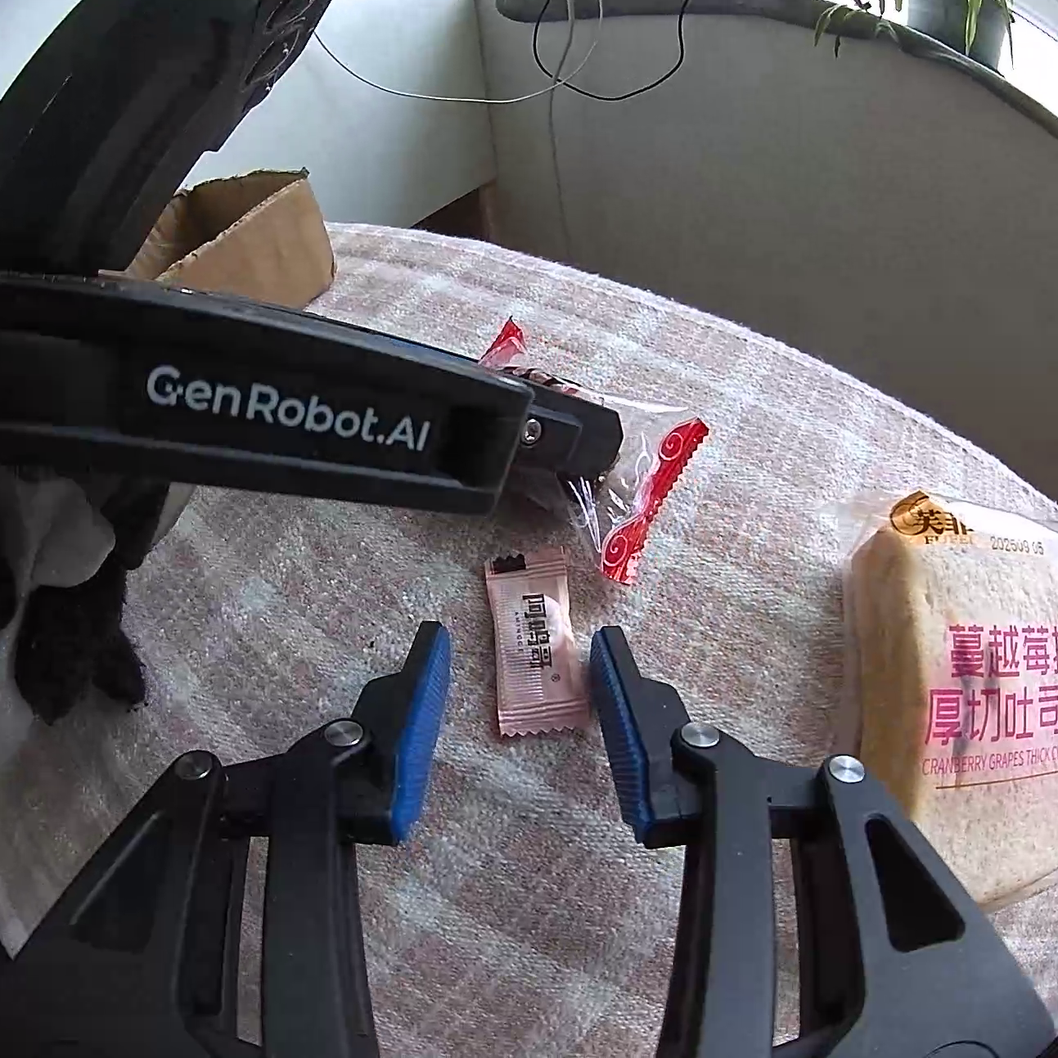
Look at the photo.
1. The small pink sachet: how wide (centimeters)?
2.0 cm.
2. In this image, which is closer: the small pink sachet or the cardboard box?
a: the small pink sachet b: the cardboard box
a
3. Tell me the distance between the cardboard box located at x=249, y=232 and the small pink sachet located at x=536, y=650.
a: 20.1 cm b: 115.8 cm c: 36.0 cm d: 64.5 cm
a
